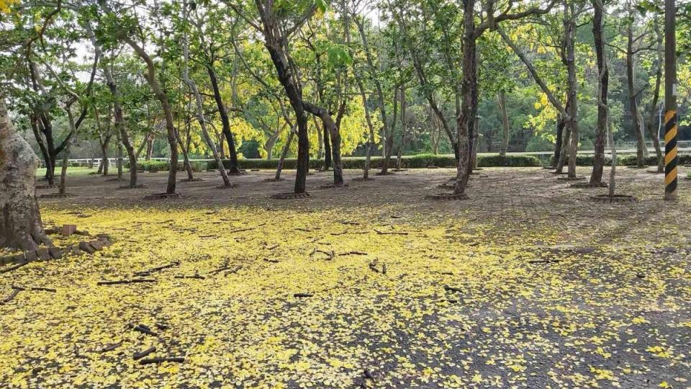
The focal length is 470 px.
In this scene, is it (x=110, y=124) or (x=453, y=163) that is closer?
(x=110, y=124)

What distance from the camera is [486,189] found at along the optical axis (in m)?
13.7

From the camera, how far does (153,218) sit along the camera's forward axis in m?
9.29

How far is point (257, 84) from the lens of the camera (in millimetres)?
24828

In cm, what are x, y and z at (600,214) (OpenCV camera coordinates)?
(447, 35, 819)

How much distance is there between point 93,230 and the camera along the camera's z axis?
7785 millimetres

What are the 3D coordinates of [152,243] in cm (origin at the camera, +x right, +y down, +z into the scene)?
(-273, 70, 663)

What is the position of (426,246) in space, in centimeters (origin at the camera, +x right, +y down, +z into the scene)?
(105, 68, 608)

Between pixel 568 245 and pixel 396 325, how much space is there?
3488mm

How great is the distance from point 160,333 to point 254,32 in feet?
61.3

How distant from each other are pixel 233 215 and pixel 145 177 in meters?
19.6

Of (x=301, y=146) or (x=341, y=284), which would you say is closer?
(x=341, y=284)

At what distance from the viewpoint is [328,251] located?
5.92 metres

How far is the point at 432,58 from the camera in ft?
57.6

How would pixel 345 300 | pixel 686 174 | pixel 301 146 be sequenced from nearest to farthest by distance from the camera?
pixel 345 300 → pixel 301 146 → pixel 686 174

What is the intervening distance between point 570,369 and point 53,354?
10.7 feet

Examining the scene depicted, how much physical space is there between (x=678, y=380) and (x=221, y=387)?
254cm

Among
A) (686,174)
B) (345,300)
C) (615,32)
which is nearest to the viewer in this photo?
(345,300)

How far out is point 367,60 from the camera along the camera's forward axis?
1783 centimetres

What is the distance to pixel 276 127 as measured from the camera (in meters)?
31.9

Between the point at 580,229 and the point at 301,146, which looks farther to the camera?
the point at 301,146

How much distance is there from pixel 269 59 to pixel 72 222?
12216mm

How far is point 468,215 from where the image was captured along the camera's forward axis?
8547 mm
